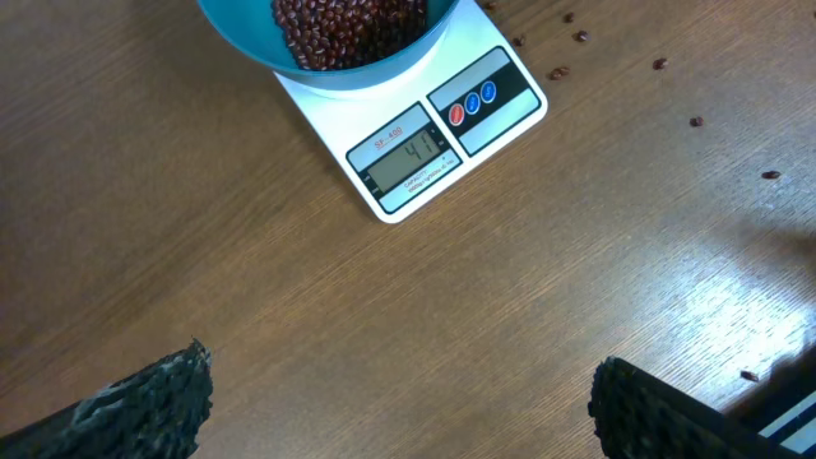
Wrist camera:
Q: Please tell me the depth of the scale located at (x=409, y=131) as seen from the camera.
A: It's roughly 302 mm from the lens.
Q: What up/down adjustment of the end effector, in its own frame, centers it on the scale?
A: The scale is 4 mm up.
